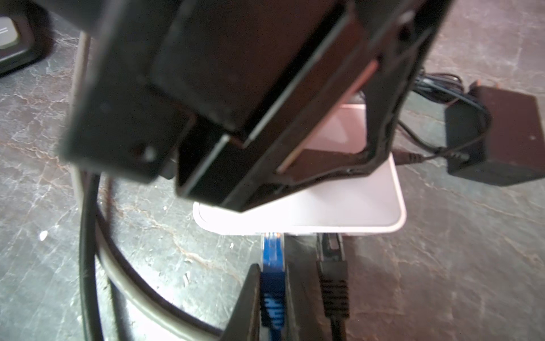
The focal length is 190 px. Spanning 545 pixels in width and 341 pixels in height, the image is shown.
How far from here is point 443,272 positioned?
10.8 cm

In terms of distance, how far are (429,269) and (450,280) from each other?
0.01m

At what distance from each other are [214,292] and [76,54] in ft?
0.66

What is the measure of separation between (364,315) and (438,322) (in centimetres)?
3.9

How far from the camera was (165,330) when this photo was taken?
0.10 meters

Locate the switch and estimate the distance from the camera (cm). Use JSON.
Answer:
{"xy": [324, 212], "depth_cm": 9.3}

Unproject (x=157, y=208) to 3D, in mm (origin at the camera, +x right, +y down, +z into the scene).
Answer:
(-69, 25, 118)

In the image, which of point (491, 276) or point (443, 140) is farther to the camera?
point (443, 140)

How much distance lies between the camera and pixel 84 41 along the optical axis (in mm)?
155

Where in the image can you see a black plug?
(331, 266)

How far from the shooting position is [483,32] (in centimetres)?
16.6

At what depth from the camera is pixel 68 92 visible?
14.4 cm

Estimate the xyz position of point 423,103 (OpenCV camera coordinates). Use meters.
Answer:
(0.116, -0.043, 0.143)

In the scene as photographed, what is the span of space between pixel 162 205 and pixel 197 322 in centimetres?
6.4

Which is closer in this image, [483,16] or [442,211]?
[442,211]

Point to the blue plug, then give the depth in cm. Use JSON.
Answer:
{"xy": [272, 256], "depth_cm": 8.8}

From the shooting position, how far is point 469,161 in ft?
0.36

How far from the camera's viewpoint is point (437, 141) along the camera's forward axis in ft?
0.44

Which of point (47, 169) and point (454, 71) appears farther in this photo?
point (454, 71)

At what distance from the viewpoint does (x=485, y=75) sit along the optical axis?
151 millimetres
